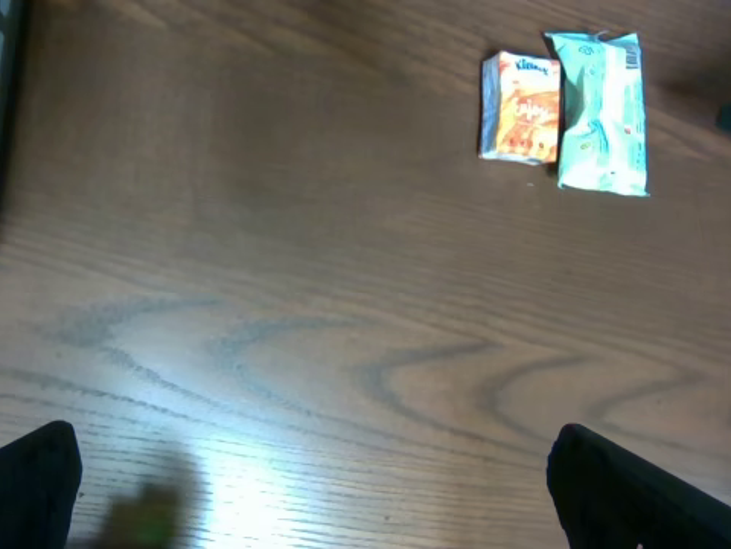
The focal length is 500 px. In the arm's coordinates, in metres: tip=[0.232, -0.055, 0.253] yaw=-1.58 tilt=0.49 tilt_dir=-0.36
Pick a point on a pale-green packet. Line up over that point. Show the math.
Pale-green packet: at (603, 142)
Where the gripper would land: (243, 321)
Gap right in the image ≈ 0.273 m
Gap up in the image ≈ 0.138 m
Image right, in the arm's axes = (cos(yaw), sin(yaw)) = (cos(-1.58), sin(-1.58)) = (-0.009, -1.000)
Image up, in the arm's axes = (-sin(yaw), cos(yaw)) = (1.000, -0.009)
Move = gap right · image right + gap up · image up = 0.273 · (-0.009, -1.000) + 0.138 · (1.000, -0.009) = (0.136, -0.274) m
Goal = tip + move = (0.232, -0.055) + (0.136, -0.274) = (0.368, -0.329) m
Length of the move = √(0.136² + (-0.274)²) = 0.306 m
Lined up already (within 0.02 m)? 0.306 ≥ 0.02, so no
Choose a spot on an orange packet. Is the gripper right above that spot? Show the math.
Orange packet: at (523, 78)
Where the gripper would land: (243, 321)
Gap right in the image ≈ 0.196 m
Gap up in the image ≈ 0.177 m
Image right, in the arm's axes = (cos(yaw), sin(yaw)) = (cos(-1.58), sin(-1.58)) = (-0.009, -1.000)
Image up, in the arm's axes = (-sin(yaw), cos(yaw)) = (1.000, -0.009)
Move = gap right · image right + gap up · image up = 0.196 · (-0.009, -1.000) + 0.177 · (1.000, -0.009) = (0.175, -0.198) m
Goal = tip + move = (0.232, -0.055) + (0.175, -0.198) = (0.407, -0.253) m
Length of the move = √(0.175² + (-0.198)²) = 0.264 m
Lined up (within 0.02 m)? 0.264 ≥ 0.02, so no
